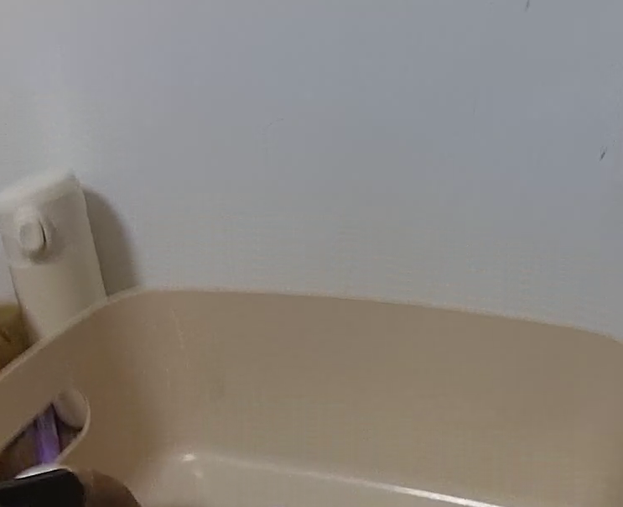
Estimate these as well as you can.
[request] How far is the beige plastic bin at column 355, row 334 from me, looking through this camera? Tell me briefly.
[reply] Roughly 12.5 in from the viewpoint.
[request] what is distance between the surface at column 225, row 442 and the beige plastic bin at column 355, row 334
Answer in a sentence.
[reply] It's about 4.8 in.
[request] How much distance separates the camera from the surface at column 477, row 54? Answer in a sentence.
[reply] The depth is 13.4 in.
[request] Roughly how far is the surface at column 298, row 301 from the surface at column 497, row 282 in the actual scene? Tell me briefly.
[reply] Around 5.5 in.
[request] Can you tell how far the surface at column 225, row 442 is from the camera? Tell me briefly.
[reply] Approximately 14.8 in.
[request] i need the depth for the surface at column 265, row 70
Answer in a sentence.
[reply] Its depth is about 14.8 in.
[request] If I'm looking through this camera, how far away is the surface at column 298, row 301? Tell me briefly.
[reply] 12.8 in or so.
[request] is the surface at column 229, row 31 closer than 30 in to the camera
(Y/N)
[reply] Y.
